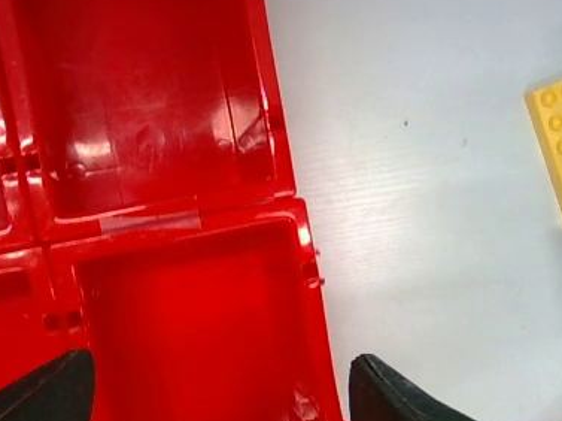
Measured along the approach axis, the fingertips are short of the red tray @ (x=157, y=79) by 220 millimeters.
Measured sideways from the fingers, the position of the red tray @ (x=157, y=79) is 41 millimeters to the left.
